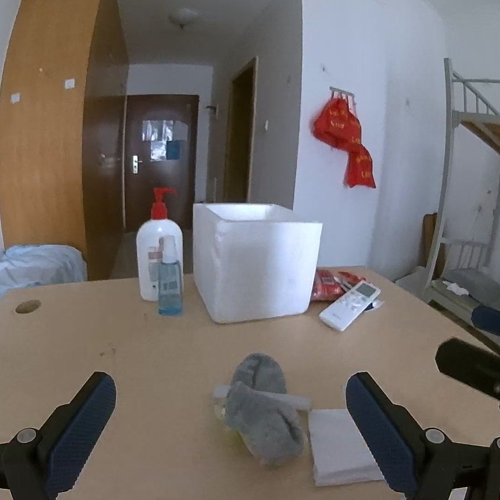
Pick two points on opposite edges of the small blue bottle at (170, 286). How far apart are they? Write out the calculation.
True size ≈ 13.1 cm
Edge pixels: (170, 235), (170, 315)
Size in the image = 315 - 235 = 80 px
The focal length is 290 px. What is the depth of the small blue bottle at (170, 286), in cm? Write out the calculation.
Depth = focal length · true size / size in the image = 290 · 13.1 / 80 = 47.5 cm
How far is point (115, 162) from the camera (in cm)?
276.8
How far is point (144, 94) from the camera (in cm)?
314.6
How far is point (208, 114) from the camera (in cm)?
350.3
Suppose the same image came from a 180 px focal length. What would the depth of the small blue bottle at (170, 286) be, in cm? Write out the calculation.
Depth = focal length · true size / size in the image = 180 · 13.1 / 80 = 29.5 cm
